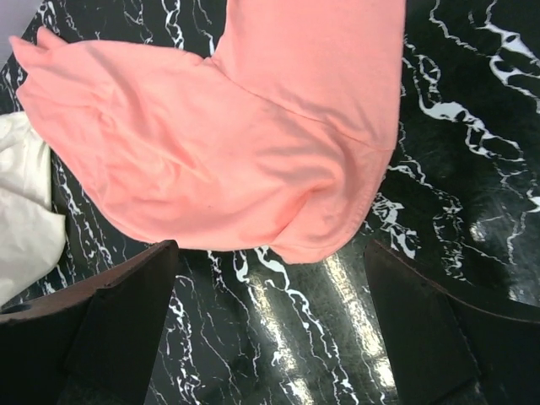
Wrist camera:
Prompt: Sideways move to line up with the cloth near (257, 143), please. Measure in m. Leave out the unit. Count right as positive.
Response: -0.013

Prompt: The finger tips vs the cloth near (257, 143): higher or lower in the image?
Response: lower

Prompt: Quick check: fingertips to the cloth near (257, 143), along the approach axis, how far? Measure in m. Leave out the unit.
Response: 0.177

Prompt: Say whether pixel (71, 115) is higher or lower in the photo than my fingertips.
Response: higher

